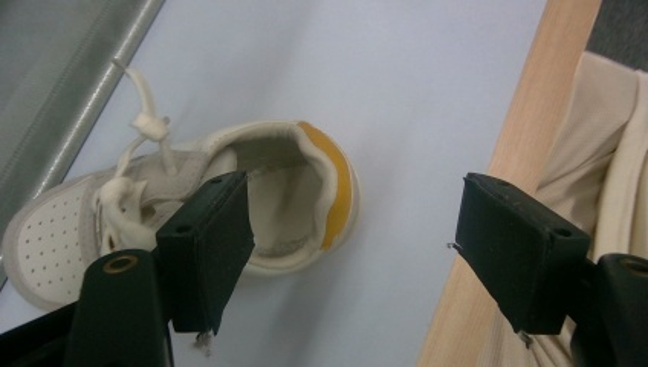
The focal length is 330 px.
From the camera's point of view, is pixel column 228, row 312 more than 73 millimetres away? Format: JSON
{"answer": true}

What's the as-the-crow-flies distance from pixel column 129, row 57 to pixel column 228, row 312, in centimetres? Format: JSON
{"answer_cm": 15.6}

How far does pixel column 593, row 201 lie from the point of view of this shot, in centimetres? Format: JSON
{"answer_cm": 26.2}

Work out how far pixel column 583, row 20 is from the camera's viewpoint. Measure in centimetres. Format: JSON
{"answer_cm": 23.5}

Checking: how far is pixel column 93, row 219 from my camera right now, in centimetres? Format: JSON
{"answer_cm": 13.3}

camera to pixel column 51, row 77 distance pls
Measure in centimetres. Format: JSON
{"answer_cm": 18.9}

